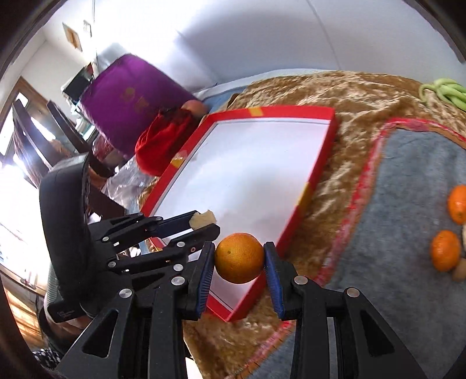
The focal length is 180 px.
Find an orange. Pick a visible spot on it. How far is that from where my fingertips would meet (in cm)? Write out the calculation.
Where the fingertips would meet: at (238, 250), depth ≈ 12.9 cm
Orange: at (239, 257), depth ≈ 10.3 cm
Forward = object depth − fingertip depth = 10.3 − 12.9 = -2.6 cm
Right of the fingertips ≈ 0.0 cm
Down from the fingertips ≈ -0.3 cm
Straight-line distance = √(forward² + right² + down²) = √((-2.6)² + 0.0² + (-0.3)²) = 2.6 cm
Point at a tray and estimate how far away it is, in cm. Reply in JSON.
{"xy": [303, 204], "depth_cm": 15.8}
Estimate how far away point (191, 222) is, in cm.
18.7
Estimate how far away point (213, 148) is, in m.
0.317
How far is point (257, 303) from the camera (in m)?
0.152
